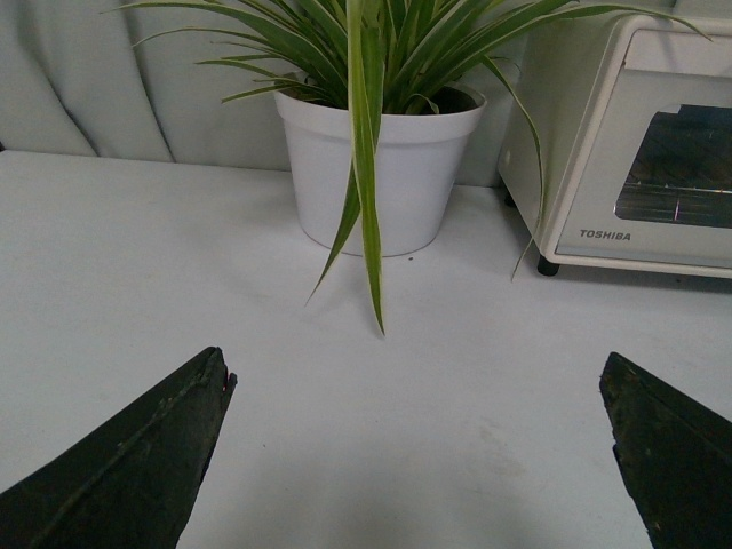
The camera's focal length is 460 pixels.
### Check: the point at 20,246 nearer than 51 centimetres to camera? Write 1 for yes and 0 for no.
1

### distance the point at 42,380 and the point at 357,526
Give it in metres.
0.207 metres

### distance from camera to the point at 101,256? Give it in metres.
0.388 metres

